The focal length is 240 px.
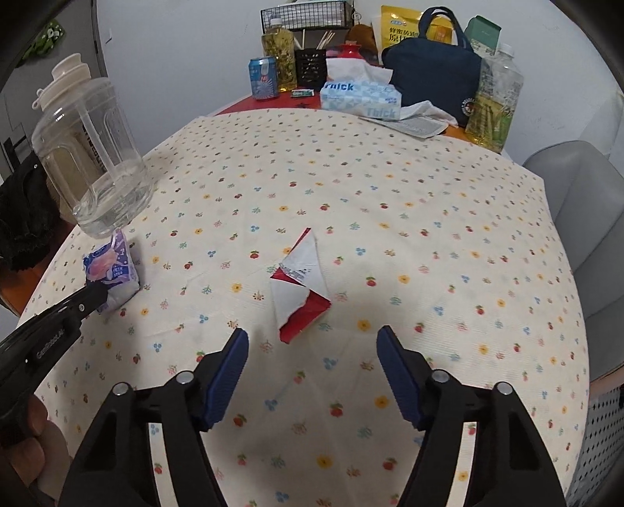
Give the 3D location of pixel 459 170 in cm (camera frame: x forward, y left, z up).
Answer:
(25.5, -19.6, 12.8)

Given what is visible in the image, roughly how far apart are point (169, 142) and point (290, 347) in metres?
0.43

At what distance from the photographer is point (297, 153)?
10.66 inches

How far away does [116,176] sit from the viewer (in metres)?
0.18

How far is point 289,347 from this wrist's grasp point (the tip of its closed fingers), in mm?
20

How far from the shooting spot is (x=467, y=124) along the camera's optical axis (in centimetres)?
33.3

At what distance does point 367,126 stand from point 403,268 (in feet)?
0.88

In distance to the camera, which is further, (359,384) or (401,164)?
(401,164)

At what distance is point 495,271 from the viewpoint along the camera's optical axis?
0.534 feet

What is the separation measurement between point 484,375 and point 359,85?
435 millimetres

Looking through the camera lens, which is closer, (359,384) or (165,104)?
(359,384)

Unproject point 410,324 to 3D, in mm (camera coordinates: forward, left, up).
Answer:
(141, -63, -37)

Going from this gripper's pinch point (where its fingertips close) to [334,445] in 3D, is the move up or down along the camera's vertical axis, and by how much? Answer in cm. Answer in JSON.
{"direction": "down", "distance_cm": 5.9}

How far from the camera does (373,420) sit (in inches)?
4.29

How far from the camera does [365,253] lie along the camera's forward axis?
0.576 ft

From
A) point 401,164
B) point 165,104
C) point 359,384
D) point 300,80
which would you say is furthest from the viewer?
point 165,104

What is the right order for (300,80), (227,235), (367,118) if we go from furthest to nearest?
(300,80)
(367,118)
(227,235)

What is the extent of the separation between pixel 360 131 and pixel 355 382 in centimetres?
32.7

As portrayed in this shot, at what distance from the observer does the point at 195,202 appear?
22.2 cm

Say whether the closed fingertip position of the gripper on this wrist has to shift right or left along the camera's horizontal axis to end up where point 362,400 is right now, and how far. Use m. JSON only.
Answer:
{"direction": "right", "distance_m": 0.027}

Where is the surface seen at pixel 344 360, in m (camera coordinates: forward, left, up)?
(0.131, -0.019, -0.054)

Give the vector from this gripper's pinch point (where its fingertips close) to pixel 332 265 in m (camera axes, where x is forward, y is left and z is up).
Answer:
(0.042, -0.014, 0.038)

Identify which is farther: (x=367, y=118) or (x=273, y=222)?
(x=367, y=118)

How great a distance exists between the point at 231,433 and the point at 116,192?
0.854 ft

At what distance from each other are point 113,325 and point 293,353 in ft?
0.50

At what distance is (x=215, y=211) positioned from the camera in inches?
8.32

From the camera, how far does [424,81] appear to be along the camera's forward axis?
32.9cm
